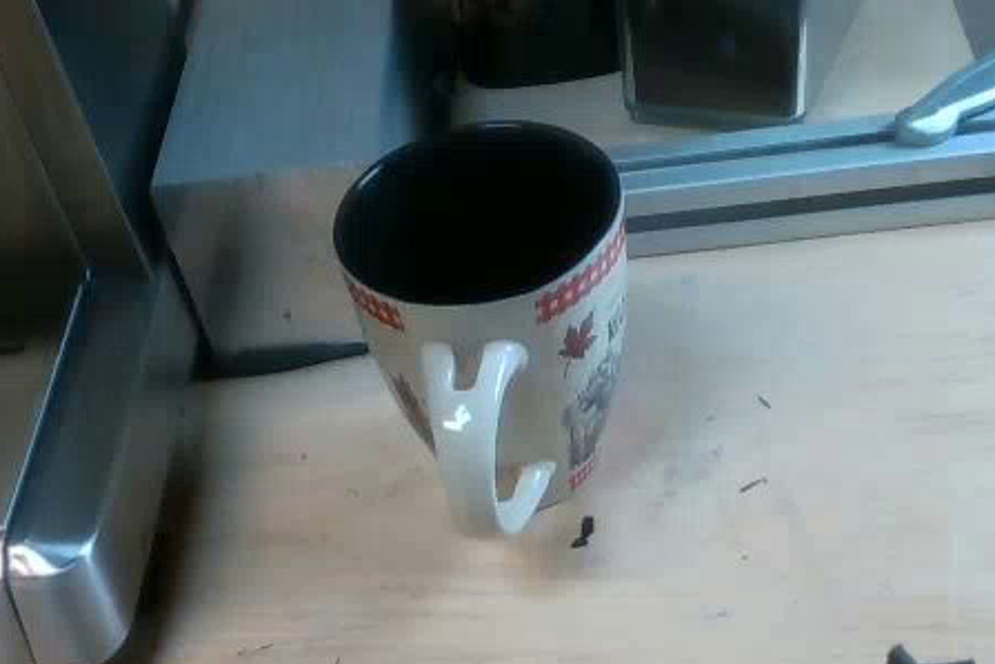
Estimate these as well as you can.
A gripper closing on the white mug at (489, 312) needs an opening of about 74 mm.
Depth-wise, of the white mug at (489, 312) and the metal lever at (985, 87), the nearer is the white mug.
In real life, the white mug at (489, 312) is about 120 mm long.
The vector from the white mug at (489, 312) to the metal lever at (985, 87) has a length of 240 mm.
